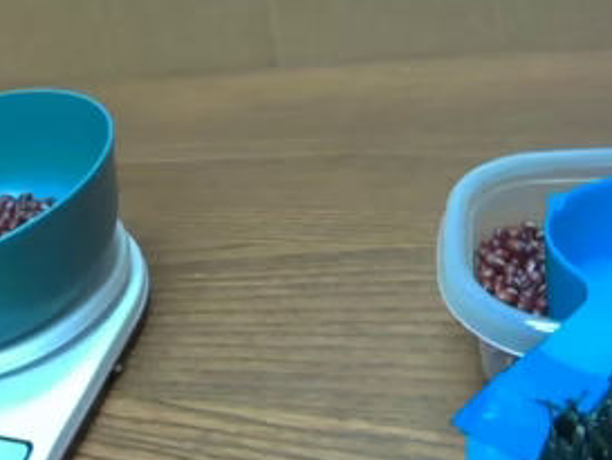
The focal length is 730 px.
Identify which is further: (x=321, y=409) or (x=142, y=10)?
(x=142, y=10)

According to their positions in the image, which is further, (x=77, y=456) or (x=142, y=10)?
(x=142, y=10)

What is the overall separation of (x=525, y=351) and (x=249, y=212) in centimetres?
23.3

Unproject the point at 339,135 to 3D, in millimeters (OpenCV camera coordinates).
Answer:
(22, -67, 522)

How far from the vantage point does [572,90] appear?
1.750 feet

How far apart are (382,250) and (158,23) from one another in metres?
0.341

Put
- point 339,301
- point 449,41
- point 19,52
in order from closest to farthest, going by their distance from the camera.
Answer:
point 339,301 < point 449,41 < point 19,52

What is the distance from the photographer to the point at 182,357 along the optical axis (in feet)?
1.163

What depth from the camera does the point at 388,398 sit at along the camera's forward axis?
0.325m

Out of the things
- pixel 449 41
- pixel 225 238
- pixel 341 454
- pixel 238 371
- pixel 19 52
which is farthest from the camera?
pixel 19 52

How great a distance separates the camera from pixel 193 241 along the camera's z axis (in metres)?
0.434

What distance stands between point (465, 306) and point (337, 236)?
0.165 meters

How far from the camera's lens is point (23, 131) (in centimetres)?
39.5

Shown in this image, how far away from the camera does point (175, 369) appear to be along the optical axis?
1.146 feet

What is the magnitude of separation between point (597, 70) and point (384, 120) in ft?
0.521

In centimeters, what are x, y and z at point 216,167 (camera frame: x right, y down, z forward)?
(-6.4, -4.4, 50.6)

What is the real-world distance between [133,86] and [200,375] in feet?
1.235

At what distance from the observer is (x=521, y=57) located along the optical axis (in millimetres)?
589

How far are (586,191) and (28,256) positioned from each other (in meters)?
0.225

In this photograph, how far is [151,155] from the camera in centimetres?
53.0

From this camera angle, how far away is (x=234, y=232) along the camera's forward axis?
0.438 m

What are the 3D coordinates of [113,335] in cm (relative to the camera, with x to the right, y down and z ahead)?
(-9.2, 5.0, 34.1)

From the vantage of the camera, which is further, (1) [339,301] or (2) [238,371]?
(1) [339,301]
